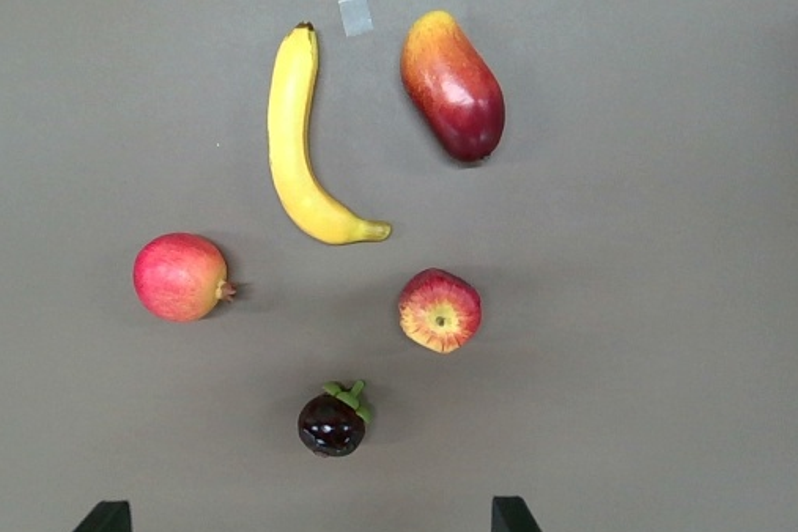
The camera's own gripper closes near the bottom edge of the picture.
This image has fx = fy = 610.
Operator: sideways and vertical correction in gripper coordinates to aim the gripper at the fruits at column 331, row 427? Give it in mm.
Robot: left by 11, down by 99
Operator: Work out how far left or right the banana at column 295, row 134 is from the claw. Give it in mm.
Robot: left by 41
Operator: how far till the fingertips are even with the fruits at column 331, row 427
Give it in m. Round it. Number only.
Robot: 0.37
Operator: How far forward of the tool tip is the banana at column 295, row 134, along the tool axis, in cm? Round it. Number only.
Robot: 37
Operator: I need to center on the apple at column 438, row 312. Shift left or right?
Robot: right
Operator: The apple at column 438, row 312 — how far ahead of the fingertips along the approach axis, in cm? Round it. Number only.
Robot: 34
